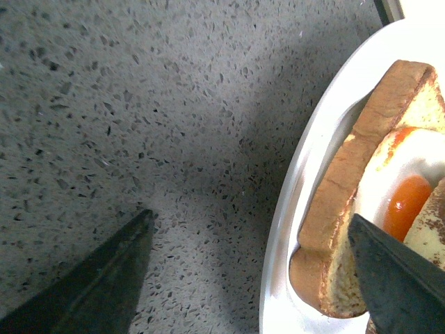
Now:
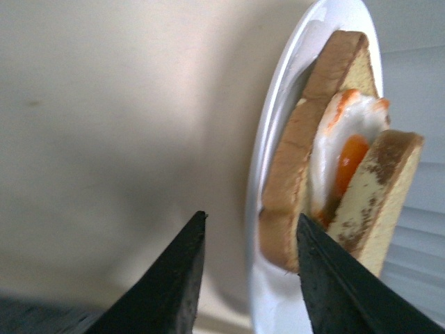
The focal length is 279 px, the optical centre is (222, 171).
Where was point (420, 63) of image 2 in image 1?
out of view
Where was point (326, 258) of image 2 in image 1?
on the gripper
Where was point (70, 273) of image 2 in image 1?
out of view
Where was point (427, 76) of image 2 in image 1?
out of view
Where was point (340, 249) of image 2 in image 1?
on the gripper
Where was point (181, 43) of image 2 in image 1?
out of view
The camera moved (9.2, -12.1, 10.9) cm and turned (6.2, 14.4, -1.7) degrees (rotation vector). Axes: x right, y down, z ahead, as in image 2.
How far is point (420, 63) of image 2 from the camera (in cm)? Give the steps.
Same point in image 1: out of view, so can't triangulate
Depth: about 24.4 cm
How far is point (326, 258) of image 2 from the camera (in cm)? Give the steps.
Same point in image 1: it moves with the camera, so can't triangulate
Depth: about 7.5 cm
